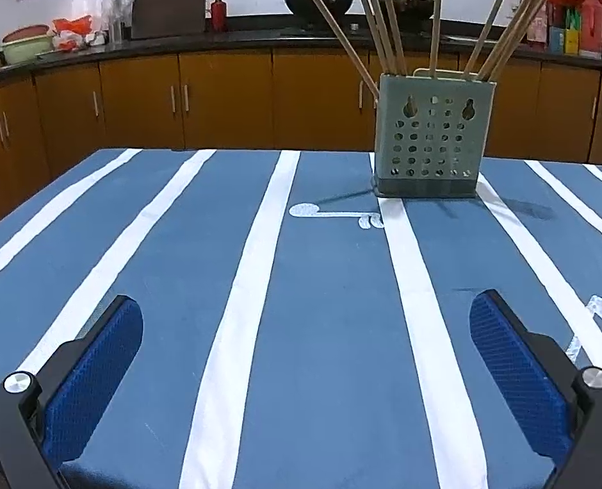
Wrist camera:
> Q: distance between the surface at column 10, row 181 and the surface at column 494, row 127?
That's roughly 83.8 inches.
> What's the camera depth reading for the surface at column 10, row 181?
Looks like 53.4 inches.
> please estimate depth for the surface at column 14, row 226
Close to 14.7 inches.
